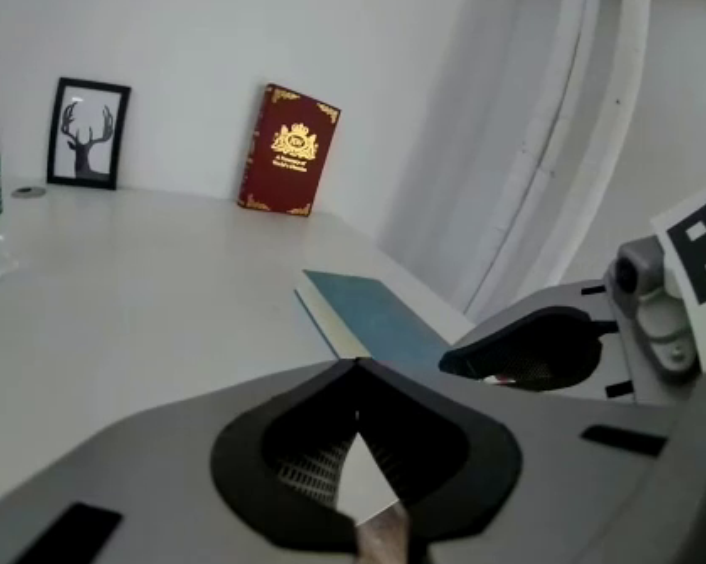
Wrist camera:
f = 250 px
Verify: pixel (536,265) has smaller depth from the camera than pixel (474,276). Yes or no?
yes

How much farther away does pixel (358,95) sit than pixel (267,83)?
11.4 centimeters

I'd like the distance from the camera to pixel (418,389).
8.6 centimeters

Is pixel (501,276) out past 100 centimeters from the camera? Yes or no?
no

